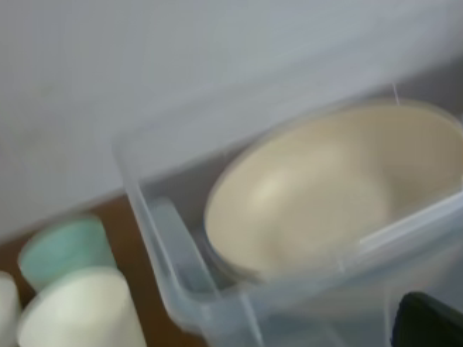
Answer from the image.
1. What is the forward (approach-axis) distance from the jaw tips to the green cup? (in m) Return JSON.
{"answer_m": 0.266}
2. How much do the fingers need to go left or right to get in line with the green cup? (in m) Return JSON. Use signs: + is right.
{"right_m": -0.102}
